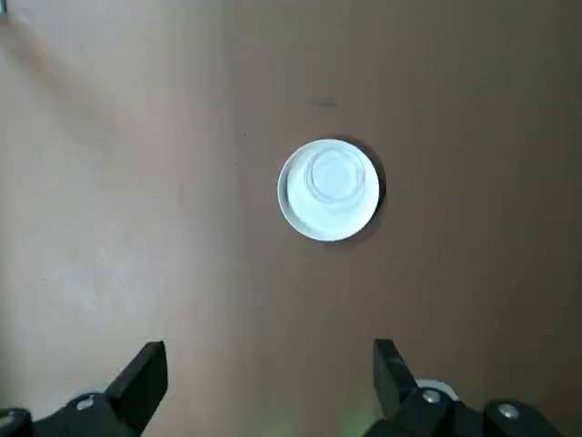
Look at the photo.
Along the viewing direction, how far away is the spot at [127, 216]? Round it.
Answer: 68 centimetres.
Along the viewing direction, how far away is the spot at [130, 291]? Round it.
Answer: 70 centimetres.
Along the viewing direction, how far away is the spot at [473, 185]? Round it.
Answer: 65 centimetres.
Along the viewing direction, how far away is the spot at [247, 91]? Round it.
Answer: 65 centimetres.
